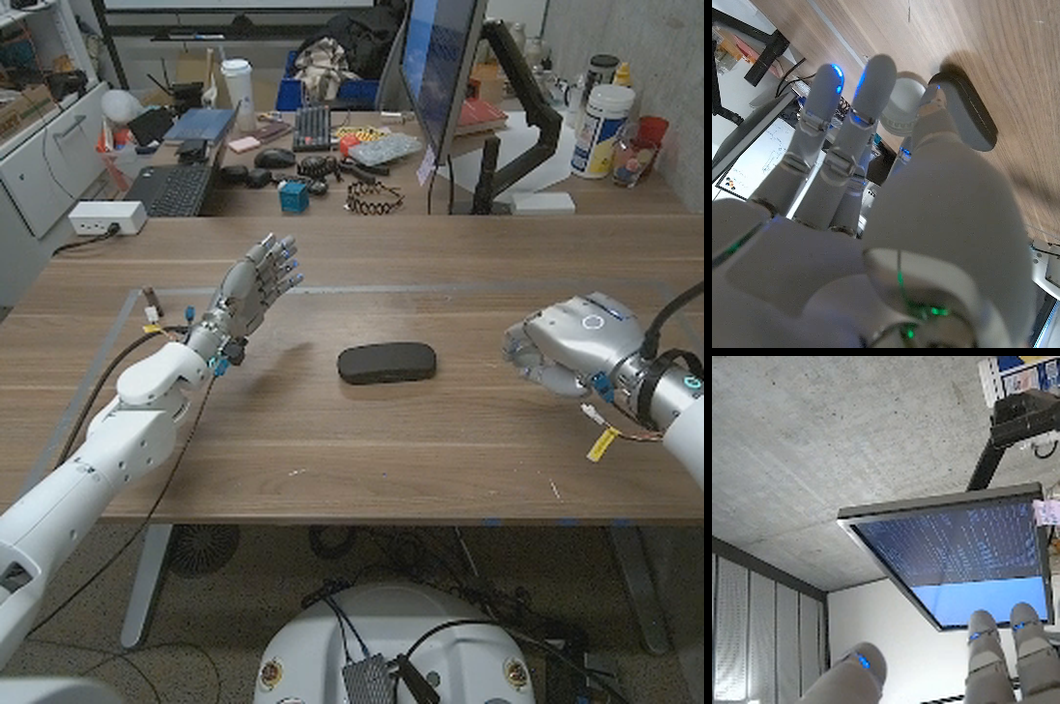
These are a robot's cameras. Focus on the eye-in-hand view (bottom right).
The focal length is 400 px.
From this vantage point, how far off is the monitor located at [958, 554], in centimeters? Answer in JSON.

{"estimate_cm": 80.3}

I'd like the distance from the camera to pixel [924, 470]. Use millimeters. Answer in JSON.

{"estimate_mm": 1690}

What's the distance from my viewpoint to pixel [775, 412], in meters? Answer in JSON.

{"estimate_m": 1.429}

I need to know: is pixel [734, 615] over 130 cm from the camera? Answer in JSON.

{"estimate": true}

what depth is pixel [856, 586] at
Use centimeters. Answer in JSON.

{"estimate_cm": 271.3}

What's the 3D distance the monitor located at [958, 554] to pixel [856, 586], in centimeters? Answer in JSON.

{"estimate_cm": 196.2}

